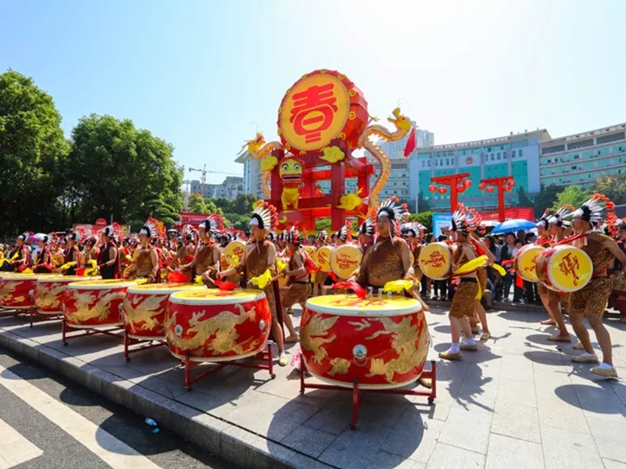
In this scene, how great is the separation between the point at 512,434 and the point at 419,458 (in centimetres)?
85

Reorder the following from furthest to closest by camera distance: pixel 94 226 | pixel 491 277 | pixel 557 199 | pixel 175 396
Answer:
pixel 557 199
pixel 94 226
pixel 491 277
pixel 175 396

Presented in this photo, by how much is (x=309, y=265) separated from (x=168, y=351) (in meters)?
2.41

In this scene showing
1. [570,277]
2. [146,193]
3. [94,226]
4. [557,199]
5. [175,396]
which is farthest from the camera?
[557,199]

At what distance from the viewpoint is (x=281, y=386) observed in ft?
11.7

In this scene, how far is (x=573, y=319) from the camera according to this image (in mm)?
4287

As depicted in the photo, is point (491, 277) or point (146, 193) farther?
point (146, 193)

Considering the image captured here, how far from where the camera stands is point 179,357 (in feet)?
11.5

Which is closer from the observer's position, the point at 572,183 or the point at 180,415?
the point at 180,415

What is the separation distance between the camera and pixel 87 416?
3.24 metres

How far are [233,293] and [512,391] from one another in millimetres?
2932

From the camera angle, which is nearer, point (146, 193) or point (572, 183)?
point (146, 193)

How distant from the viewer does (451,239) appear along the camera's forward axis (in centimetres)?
789

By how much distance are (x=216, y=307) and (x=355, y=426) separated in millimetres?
1636

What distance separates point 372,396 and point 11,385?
4022 millimetres

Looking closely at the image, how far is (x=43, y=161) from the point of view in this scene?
2138 cm

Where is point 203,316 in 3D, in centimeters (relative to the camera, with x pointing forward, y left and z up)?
(341, 106, -79)

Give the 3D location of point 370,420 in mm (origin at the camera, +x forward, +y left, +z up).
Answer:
(2837, -454, -1476)

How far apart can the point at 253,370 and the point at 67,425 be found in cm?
178

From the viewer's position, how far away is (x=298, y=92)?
716 inches

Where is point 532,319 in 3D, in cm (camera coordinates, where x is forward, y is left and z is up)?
(716, -434, -168)

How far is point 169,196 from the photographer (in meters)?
27.1

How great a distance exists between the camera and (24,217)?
74.4 ft
